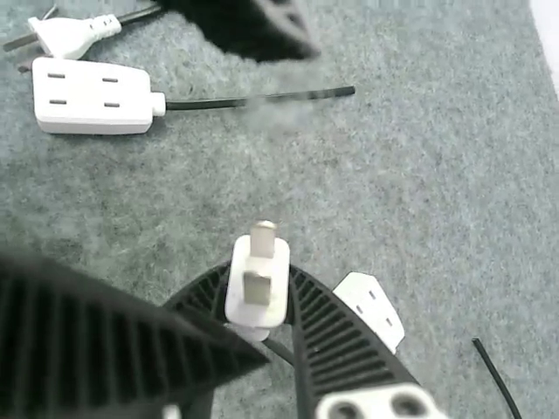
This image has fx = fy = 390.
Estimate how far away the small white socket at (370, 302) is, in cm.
23.5
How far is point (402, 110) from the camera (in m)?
0.29
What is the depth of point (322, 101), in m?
0.26
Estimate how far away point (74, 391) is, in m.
0.05
